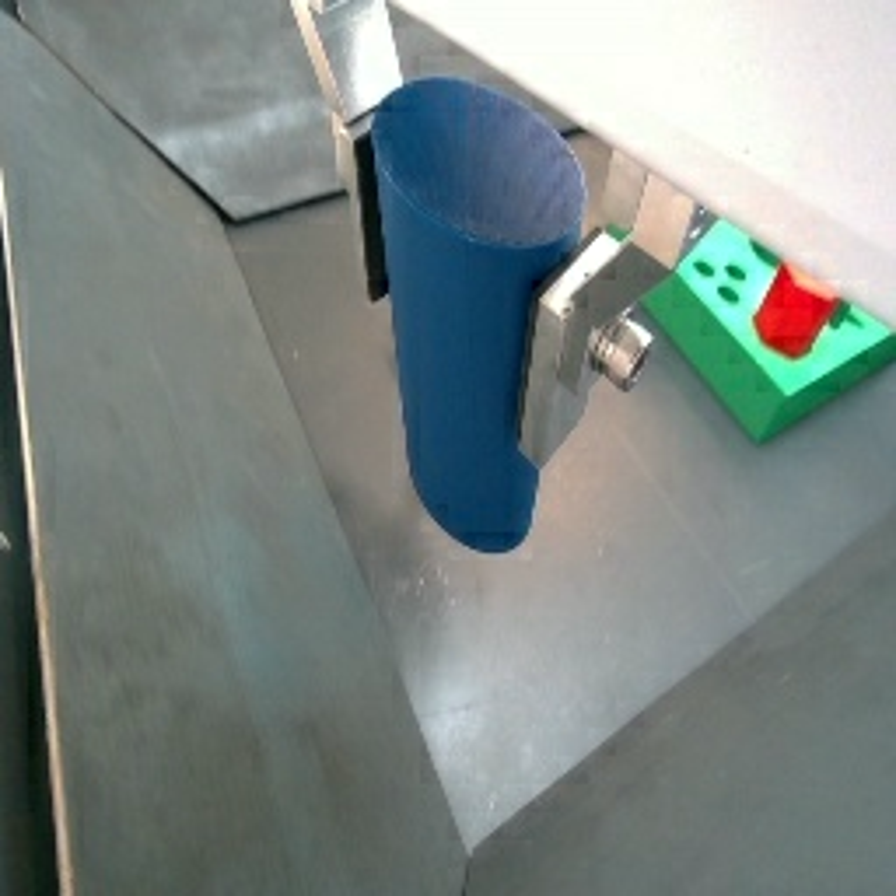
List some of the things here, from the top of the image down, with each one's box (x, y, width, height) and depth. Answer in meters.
green block with holes: [644, 220, 252, 221]; 0.510 m
red peg: [752, 266, 88, 91]; 0.449 m

